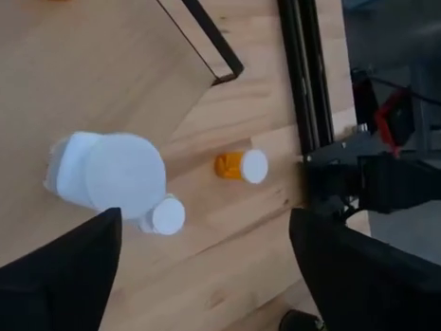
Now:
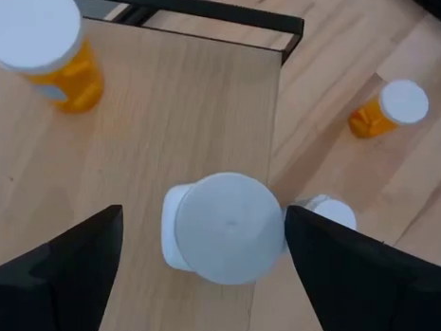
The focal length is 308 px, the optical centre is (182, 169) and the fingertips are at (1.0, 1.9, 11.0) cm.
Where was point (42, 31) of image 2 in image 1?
out of view
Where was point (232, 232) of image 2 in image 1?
[126, 181]
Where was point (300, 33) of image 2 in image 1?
[236, 75]
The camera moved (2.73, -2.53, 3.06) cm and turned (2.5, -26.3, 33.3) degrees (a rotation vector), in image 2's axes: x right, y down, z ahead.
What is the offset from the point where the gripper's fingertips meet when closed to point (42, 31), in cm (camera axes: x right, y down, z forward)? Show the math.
Same point in image 1: out of view, so can't triangulate
Depth by eye ≈ 13.8 cm
Right of the camera = (x − centre x) × depth ÷ focal length = (42 − 182) × 13.8 ÷ 308 = -6.3 cm
Down from the camera = (y − centre y) × depth ÷ focal length = (31 − 169) × 13.8 ÷ 308 = -6.2 cm
Offset = (right, down, depth) − fingertips = (-6.3, -6.2, 13.8) − (1.0, 1.9, 11.0) = (-7.3, -8.1, 2.8) cm
If I closed now, would that point be between the fingertips? no
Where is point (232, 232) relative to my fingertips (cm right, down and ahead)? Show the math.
Same point in image 1: (126, 181)
Lens distortion: small
Without the rotation = (126, 181) rotated by (-2.5, 26.3, -33.3) degrees = (283, 183)
Shift in x = 283 − 232 = 51 px
Pixels from centre = 283 − 182 = 101 px
Depth = (focal length × move right − pixels from centre × move ahead) ÷ shift = (308 × 2.73 − 101 × 3.06) ÷ 51 = (840.84 − 309.06) ÷ 51 = 531.78 ÷ 51 = 10.4 cm
Right of the camera = (x − centre x) × depth ÷ focal length = (232 − 182) × 10.4 ÷ 308 = 1.7 cm
Down from the camera = (y − centre y) × depth ÷ focal length = (232 − 169) × 10.4 ÷ 308 = 2.1 cm
Offset = (right, down, depth) − fingertips = (1.7, 2.1, 10.4) − (1.0, 1.9, 11.0) = (0.7, 0.2, -0.6) cm
If I closed now, would that point be between the fingertips? yes
